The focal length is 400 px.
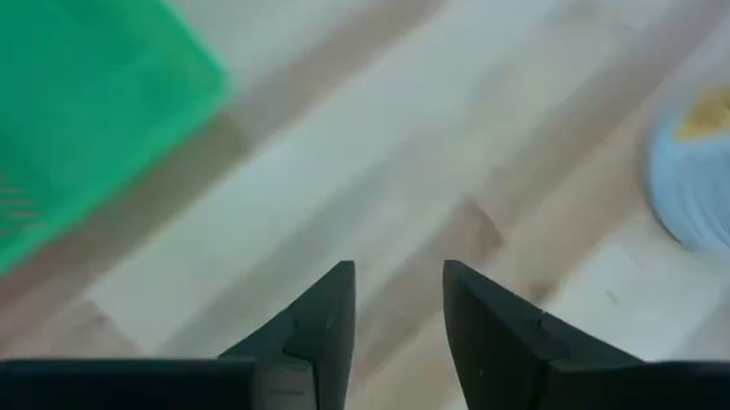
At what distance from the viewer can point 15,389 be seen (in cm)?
3.4

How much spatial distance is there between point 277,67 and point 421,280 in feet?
0.46

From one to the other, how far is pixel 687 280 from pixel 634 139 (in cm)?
10.0

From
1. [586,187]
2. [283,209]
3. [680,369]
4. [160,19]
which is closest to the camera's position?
[680,369]

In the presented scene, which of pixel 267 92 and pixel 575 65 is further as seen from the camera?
pixel 575 65

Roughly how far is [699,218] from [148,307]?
1.037 feet

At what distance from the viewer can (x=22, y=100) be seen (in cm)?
19.0

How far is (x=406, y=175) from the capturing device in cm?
22.6

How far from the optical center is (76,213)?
0.494 ft

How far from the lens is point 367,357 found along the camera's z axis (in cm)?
21.5

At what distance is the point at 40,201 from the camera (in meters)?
0.19

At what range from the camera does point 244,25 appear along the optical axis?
0.699 ft

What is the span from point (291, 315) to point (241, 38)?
18.5 centimetres

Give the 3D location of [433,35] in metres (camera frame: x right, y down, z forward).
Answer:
(0.041, -0.100, 0.235)

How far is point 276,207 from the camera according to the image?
8.28 inches

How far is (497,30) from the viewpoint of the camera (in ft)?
0.80

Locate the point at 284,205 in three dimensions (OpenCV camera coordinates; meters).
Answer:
(-0.042, 0.000, 0.211)

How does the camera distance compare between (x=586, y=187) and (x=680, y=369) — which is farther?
(x=586, y=187)

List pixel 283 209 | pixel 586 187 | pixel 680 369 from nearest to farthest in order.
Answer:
pixel 680 369 < pixel 283 209 < pixel 586 187

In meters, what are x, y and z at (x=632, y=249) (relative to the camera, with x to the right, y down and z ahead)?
(0.171, 0.028, 0.252)

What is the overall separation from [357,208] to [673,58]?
0.24 metres

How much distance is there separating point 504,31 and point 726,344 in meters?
0.26

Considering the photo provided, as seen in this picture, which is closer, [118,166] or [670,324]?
[118,166]
